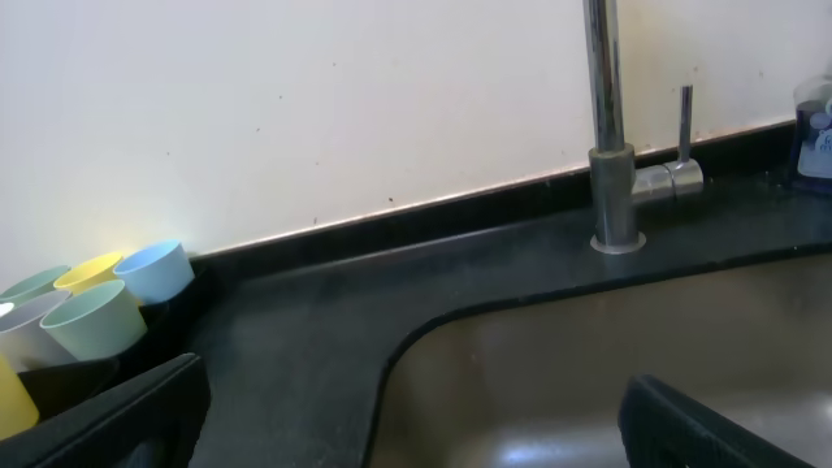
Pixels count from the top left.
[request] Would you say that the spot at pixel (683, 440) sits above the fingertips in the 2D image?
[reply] no
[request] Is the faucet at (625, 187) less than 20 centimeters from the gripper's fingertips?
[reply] no
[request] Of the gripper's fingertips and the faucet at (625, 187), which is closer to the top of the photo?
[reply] the faucet at (625, 187)
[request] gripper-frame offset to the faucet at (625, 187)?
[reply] right: 18.3 centimeters, then down: 6.3 centimeters, then forward: 28.8 centimeters
